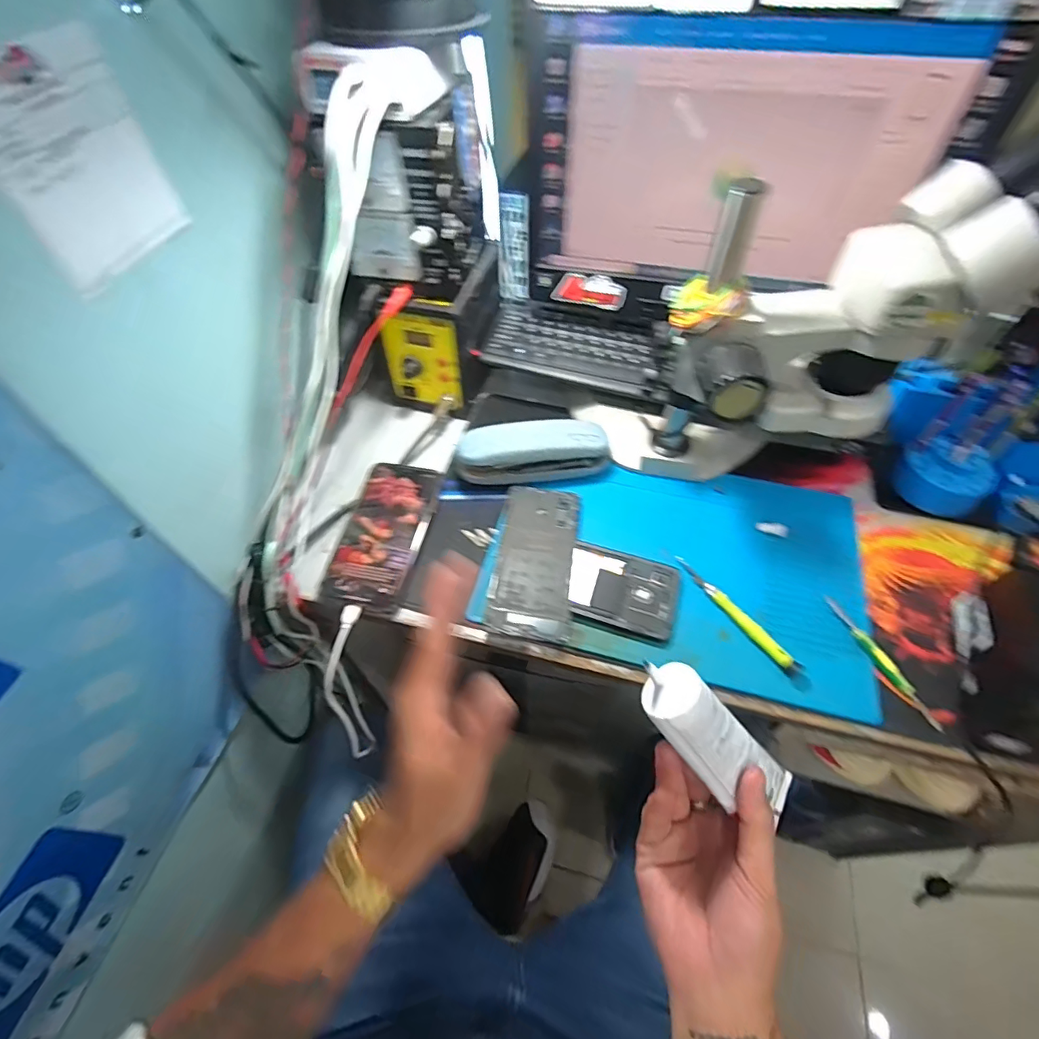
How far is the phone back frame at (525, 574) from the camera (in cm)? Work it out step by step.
Opposite edges: (543, 490), (523, 638)
Actual span across the line of sight: about 14.0 cm
Span in the image = sqrt((543 - 523)^2 + (638 - 490)^2) = 149 px
Focal length: about 510 px
Distance = focal length * actual span / span in the image = 510 * 14.0 / 149 = 47.9 cm
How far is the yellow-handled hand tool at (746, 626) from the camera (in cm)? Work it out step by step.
Opposite edges: (677, 558), (800, 677)
Actual span across the line of sight: about 15.0 cm
Span in the image = sqrt((800 - 677)^2 + (677 - 558)^2) = 171 px
Distance = focal length * actual span / span in the image = 510 * 15.0 / 171 = 44.7 cm
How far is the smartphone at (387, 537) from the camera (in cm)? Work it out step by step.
Opposite edges: (410, 466), (354, 604)
Actual span across the line of sight: about 14.6 cm
Span in the image = sqrt((410 - 354)^2 + (604 - 466)^2) = 149 px
Distance = focal length * actual span / span in the image = 510 * 14.6 / 149 = 50.0 cm
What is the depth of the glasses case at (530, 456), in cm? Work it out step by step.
Opposite edges: (452, 459), (609, 445)
Actual span across the line of sight: about 16.5 cm
Span in the image = sqrt((609 - 452)^2 + (459 - 445)^2) = 158 px
Distance = focal length * actual span / span in the image = 510 * 16.5 / 158 = 53.3 cm
